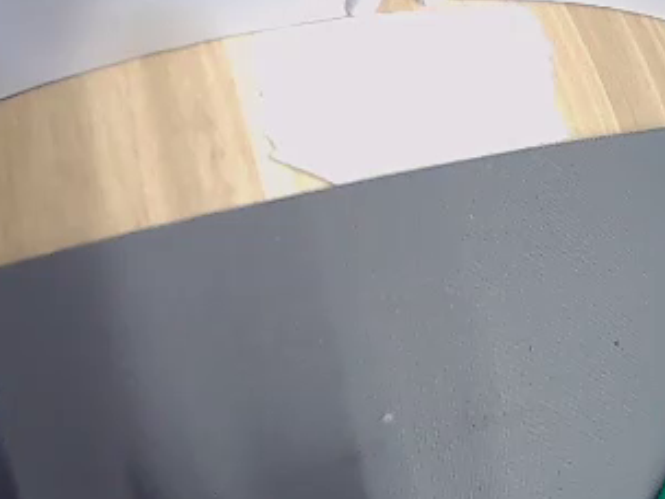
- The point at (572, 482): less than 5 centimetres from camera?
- No.
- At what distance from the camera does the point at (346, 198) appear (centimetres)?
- 9.5 centimetres.
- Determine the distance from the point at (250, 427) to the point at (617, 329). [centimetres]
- 7.2 centimetres.
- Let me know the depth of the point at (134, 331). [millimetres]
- 87 millimetres.
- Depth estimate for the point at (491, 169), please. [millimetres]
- 101 millimetres.
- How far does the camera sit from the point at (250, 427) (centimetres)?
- 8.7 centimetres.
